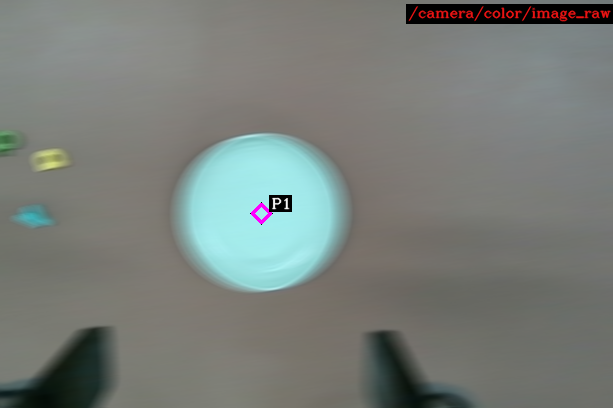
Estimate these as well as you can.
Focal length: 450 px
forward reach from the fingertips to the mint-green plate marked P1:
15.9 inches
